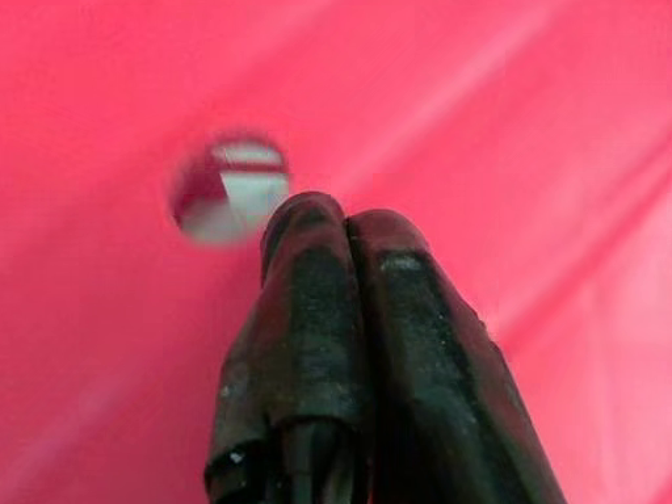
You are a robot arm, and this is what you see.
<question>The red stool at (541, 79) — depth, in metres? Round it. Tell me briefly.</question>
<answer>It's about 0.13 m away.</answer>
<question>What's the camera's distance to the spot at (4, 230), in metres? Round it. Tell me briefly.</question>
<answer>0.10 m from the camera.</answer>
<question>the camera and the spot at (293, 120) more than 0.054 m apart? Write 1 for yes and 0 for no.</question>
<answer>1</answer>
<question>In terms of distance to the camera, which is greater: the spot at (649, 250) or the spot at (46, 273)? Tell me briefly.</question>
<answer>Farther: the spot at (649, 250)</answer>
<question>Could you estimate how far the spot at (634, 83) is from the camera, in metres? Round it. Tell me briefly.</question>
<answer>Around 0.13 m.</answer>
